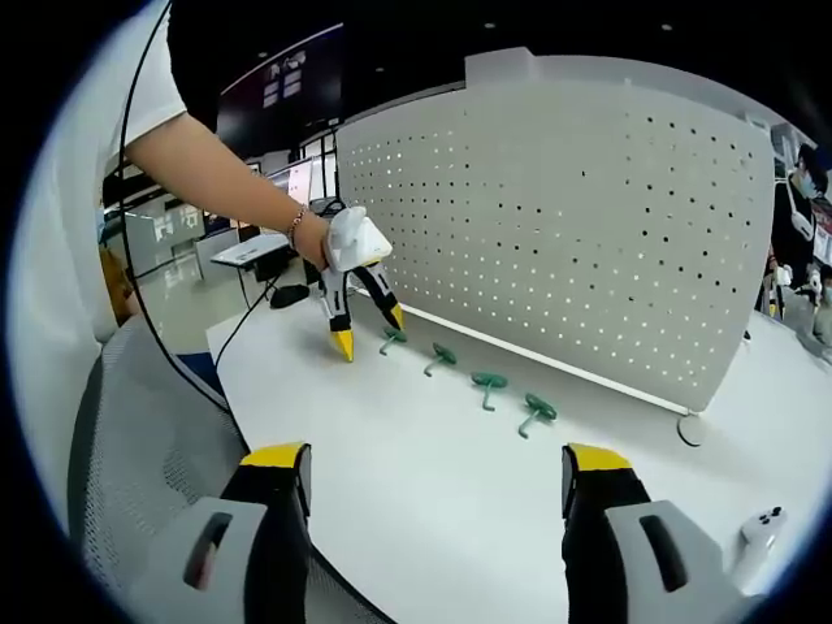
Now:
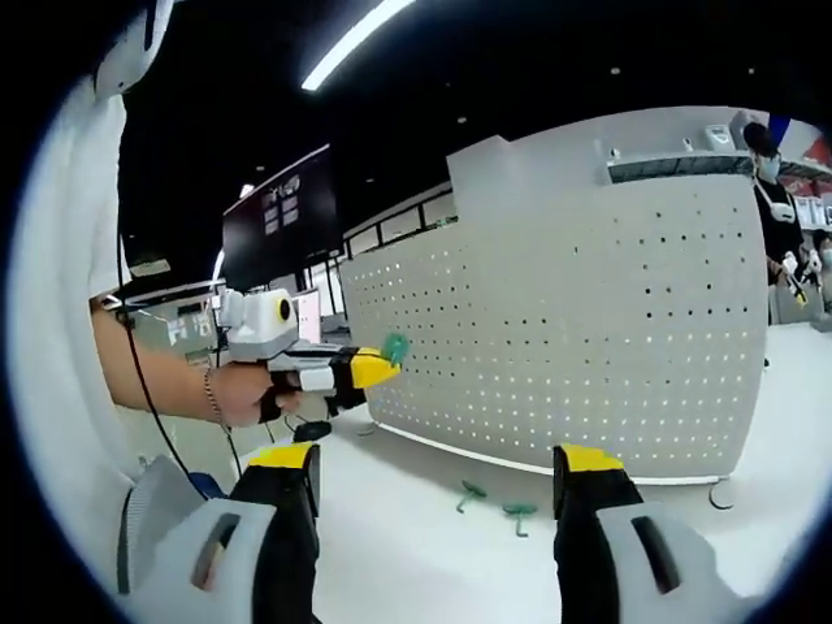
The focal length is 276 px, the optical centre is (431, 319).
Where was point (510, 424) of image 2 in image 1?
[489, 308]
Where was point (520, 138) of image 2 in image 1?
[547, 56]
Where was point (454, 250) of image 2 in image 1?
[459, 129]
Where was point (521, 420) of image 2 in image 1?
[501, 306]
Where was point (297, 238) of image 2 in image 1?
[295, 113]
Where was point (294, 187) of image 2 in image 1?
[299, 61]
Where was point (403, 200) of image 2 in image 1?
[412, 93]
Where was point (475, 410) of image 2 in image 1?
[456, 288]
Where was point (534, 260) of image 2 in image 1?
[540, 151]
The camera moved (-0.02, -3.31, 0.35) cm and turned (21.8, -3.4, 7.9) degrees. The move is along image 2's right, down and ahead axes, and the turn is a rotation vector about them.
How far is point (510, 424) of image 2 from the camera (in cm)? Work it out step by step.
In image 1: (489, 308)
Lens distortion: too large to triangulate
Depth ≈ 37.1 cm
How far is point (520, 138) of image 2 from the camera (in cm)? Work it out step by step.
In image 1: (547, 56)
Lens distortion: too large to triangulate
Depth ≈ 239.4 cm
